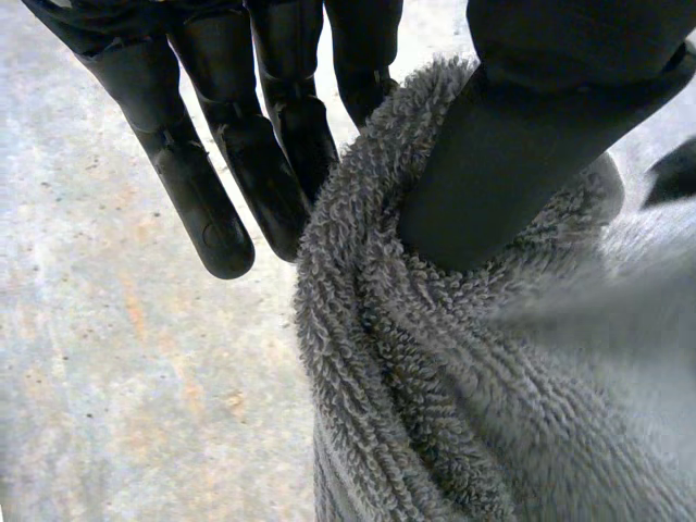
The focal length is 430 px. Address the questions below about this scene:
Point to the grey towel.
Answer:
(435, 382)

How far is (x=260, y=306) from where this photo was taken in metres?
0.70

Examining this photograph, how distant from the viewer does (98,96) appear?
741 millimetres

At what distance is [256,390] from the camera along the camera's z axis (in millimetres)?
660

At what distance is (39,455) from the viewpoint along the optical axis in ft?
1.93

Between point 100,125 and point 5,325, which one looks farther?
point 100,125

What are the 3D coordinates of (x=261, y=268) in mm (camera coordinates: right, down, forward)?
(-146, 6, 711)

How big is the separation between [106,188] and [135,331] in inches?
9.67

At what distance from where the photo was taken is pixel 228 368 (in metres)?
0.66

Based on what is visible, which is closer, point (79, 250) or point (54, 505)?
point (54, 505)

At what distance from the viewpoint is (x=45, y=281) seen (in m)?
0.65

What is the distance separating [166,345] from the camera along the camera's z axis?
0.66 m

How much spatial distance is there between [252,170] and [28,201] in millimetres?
734

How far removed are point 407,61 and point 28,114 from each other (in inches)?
25.85

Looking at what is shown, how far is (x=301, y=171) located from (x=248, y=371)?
1.901ft

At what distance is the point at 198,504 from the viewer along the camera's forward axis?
1.978 ft

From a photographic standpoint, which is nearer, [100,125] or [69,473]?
[69,473]

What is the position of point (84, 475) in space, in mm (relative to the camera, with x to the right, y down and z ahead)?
(-370, 295, 590)
